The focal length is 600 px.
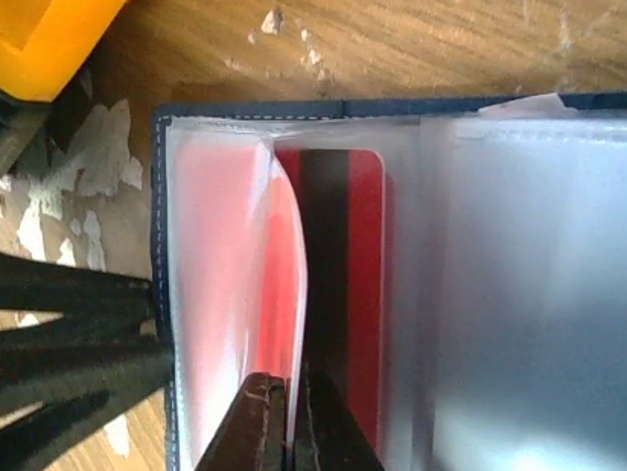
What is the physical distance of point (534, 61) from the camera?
82mm

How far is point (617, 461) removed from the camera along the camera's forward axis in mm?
77

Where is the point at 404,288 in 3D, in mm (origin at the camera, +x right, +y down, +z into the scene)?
(14, 8, 95)

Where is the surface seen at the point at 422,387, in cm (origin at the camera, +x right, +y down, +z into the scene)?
(1.7, 2.4, 9.5)

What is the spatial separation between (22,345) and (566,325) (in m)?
0.103

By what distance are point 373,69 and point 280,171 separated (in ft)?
0.079

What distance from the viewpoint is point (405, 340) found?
0.314ft

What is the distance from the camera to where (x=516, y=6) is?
83 mm

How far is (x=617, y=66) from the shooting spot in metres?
0.075

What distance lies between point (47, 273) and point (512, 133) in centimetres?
11.0

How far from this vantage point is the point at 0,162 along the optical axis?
160mm

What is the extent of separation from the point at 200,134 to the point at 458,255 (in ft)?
0.220

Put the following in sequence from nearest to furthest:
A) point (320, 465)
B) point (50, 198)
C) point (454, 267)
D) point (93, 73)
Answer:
point (320, 465)
point (454, 267)
point (93, 73)
point (50, 198)

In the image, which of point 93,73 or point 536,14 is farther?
point 93,73

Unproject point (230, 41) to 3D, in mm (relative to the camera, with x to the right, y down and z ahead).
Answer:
(-18, -42, 126)

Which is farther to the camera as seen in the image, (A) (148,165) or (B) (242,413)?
(A) (148,165)

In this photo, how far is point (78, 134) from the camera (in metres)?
0.183

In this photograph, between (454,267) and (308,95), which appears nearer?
(454,267)

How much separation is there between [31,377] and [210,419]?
41 mm

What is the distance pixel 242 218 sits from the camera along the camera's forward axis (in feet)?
0.389

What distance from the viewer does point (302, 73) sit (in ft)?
0.371

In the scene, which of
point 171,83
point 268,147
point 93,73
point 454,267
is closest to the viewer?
point 454,267
